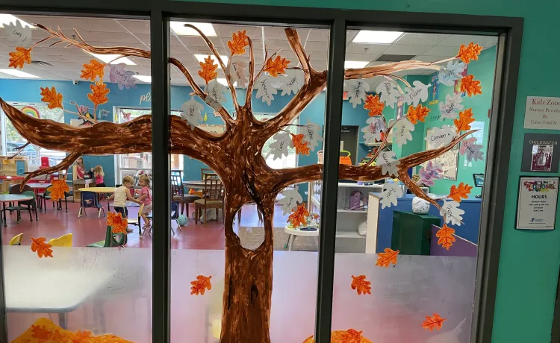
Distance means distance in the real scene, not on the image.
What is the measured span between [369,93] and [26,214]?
213 cm

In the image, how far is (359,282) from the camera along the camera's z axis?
1.64 meters

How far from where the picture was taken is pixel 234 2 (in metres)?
1.32

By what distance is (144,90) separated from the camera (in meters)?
1.43

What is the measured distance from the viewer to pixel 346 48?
1391mm

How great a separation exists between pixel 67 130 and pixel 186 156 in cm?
63

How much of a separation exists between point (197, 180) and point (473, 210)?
1.74 metres

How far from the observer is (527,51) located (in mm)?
1412

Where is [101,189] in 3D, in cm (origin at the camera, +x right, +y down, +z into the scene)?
(-105, 11, 165)

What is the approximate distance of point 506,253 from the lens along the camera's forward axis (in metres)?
1.52

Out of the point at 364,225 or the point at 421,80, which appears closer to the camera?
the point at 421,80

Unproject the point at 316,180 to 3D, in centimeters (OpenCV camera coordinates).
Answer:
(21, 5, 157)

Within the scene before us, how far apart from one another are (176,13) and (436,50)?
1330mm

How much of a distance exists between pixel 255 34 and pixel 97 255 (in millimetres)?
1496

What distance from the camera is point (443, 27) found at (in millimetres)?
1399

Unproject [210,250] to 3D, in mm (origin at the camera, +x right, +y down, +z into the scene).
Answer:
(-411, 464, 1651)

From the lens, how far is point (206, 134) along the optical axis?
1528 millimetres

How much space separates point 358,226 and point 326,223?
0.87 m

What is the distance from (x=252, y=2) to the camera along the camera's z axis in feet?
4.34

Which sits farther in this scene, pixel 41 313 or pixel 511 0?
pixel 41 313
